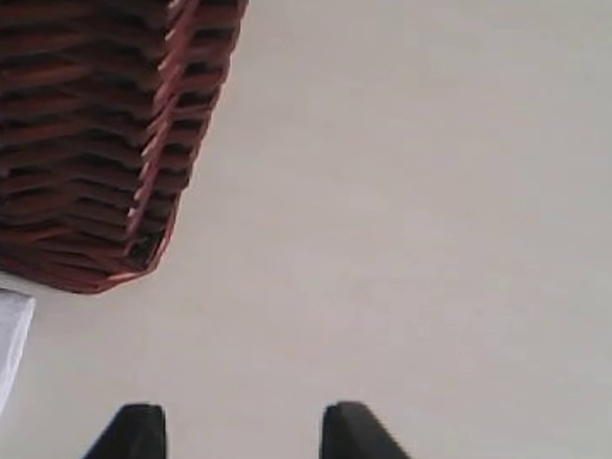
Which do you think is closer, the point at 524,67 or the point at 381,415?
the point at 381,415

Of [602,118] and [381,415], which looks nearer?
[381,415]

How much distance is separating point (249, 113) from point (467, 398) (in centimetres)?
14.7

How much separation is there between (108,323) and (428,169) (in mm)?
155

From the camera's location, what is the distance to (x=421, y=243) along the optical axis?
1.169ft

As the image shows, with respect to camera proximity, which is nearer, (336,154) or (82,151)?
(82,151)

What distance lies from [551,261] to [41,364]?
21.5cm

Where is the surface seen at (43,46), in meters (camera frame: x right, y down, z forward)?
(-0.059, -0.041, 0.184)

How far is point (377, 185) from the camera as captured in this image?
1.188ft

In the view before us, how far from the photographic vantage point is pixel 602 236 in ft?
1.25

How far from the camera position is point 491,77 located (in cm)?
40.3

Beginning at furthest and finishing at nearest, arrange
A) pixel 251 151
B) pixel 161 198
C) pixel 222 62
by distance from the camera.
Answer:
pixel 251 151 → pixel 161 198 → pixel 222 62

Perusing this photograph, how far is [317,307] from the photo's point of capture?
0.33 meters

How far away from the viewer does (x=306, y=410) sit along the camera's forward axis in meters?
0.31

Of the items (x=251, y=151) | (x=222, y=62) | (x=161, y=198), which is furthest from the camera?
(x=251, y=151)

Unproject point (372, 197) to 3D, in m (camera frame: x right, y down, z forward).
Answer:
(0.028, -0.014, 0.359)

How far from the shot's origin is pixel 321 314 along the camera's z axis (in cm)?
33.1

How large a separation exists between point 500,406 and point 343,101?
14.4 cm

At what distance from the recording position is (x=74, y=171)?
0.782 feet

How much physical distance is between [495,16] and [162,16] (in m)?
0.28

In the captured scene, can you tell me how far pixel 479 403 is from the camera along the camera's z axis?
0.33 m

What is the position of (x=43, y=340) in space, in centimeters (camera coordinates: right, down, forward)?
(-9.4, 4.0, 29.6)

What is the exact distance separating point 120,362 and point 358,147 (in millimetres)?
140
